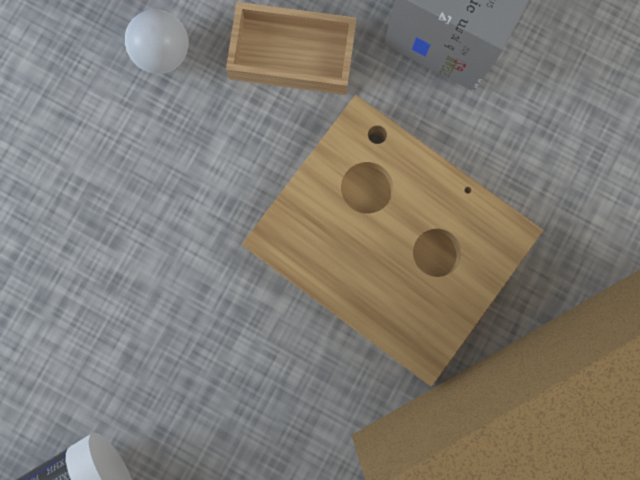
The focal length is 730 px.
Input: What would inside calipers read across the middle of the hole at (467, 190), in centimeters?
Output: 0.5
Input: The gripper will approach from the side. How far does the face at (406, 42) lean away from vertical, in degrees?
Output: 0
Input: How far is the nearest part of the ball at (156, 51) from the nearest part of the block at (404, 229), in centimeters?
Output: 10.3
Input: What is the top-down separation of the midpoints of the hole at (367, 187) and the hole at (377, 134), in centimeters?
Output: 3.4
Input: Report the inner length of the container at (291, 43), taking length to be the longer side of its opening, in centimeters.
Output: 7.0
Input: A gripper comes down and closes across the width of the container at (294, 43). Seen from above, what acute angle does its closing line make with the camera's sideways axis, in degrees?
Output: 86
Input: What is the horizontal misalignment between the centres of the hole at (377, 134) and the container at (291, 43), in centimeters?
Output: 8.1
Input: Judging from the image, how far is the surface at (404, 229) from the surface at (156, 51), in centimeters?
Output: 18.9
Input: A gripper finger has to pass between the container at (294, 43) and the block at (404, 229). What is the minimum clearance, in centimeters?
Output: 0.8
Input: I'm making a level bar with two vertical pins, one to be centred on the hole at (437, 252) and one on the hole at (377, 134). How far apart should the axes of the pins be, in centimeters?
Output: 8.3
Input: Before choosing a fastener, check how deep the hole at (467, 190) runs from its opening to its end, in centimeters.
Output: 0.8
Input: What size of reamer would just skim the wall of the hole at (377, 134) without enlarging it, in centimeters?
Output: 1.2
